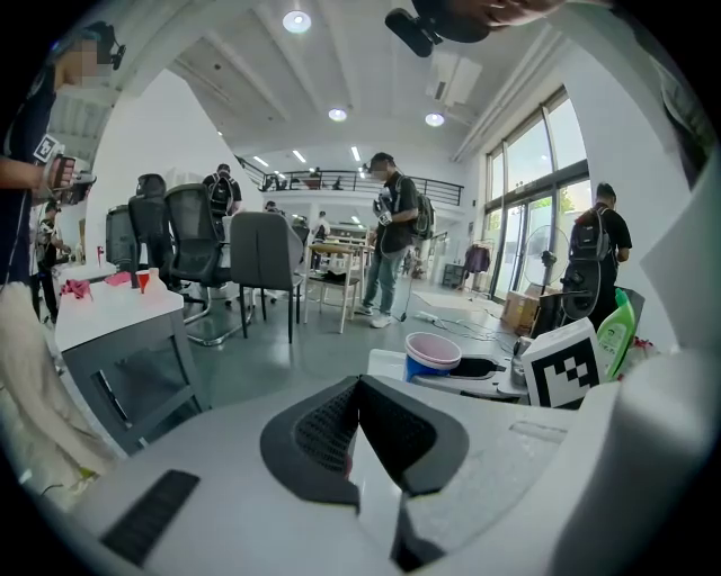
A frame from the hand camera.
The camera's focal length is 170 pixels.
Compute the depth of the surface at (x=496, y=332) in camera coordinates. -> 170.3cm.
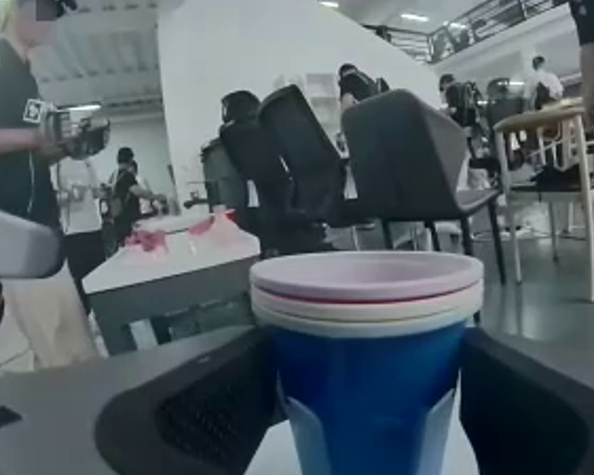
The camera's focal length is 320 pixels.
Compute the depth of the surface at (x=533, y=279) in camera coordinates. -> 110.8cm.
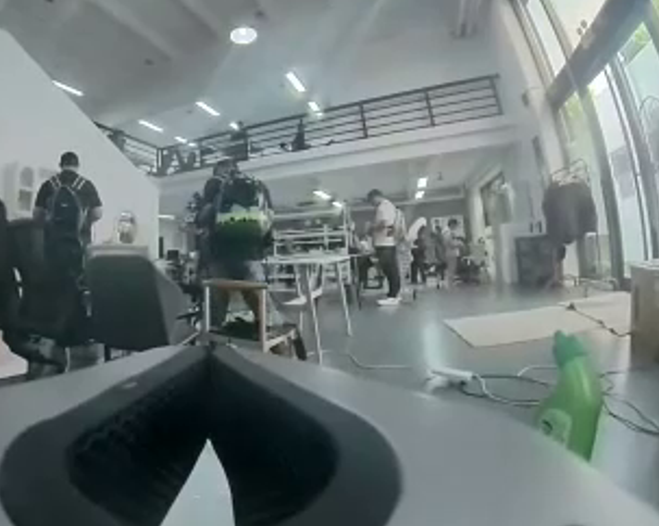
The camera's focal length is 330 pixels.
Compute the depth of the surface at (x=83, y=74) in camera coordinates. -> 543.1cm.
